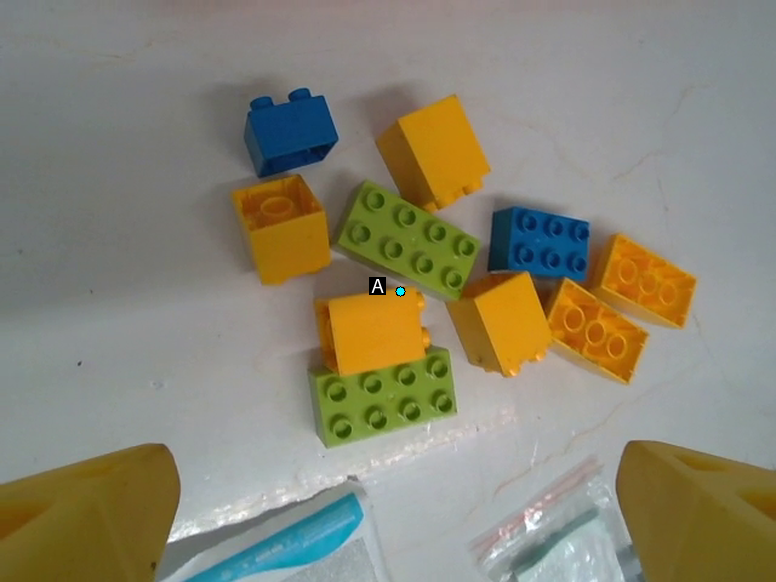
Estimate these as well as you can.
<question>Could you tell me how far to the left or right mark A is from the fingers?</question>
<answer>right by 0.003 meters</answer>
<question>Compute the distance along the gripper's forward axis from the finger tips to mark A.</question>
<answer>0.111 meters</answer>
